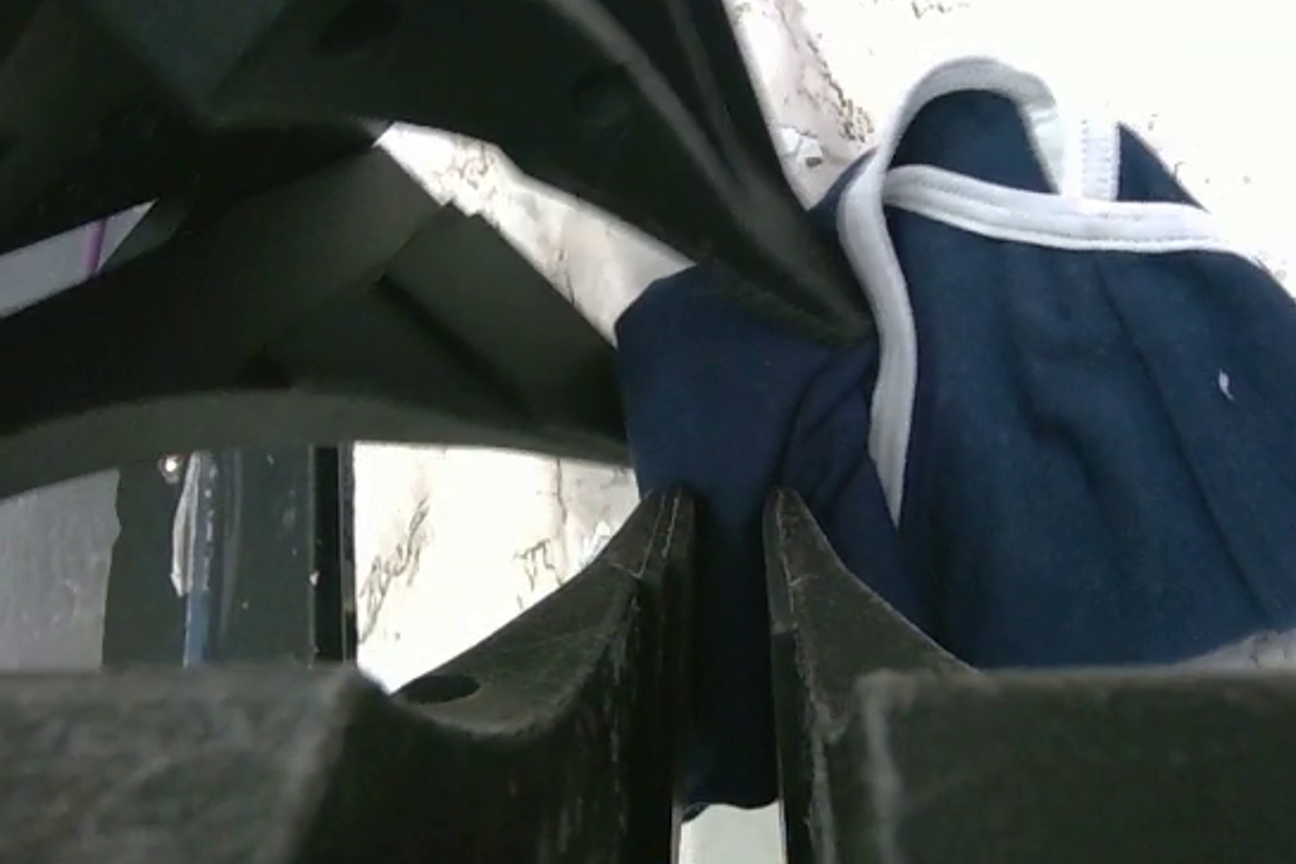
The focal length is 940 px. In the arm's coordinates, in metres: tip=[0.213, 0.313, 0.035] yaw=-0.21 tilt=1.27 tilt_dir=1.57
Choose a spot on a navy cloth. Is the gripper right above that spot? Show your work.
Navy cloth: at (1156, 472)
Spot straight below the gripper: (733, 512)
Error right in the picture ~ 0.061 m
Error up in the picture ~ 0.000 m
Picture right, in the arm's axes = (cos(yaw), sin(yaw)) = (cos(-0.21), sin(-0.21)) = (0.978, -0.208)
Picture up, in the arm's axes = (-sin(yaw), cos(yaw)) = (0.208, 0.978)
Move = error right * picture right + error up * picture up = 0.061 * (0.978, -0.208) + 0.000 * (0.208, 0.978) = (0.060, -0.013) m
Goal = tip + move = (0.213, 0.313) + (0.060, -0.013) = (0.273, 0.300) m
Length of the move = sqrt(0.060**2 + (-0.013)**2) = 0.061 m
Lined up (within 0.02 m)? 0.061 >= 0.02, so no
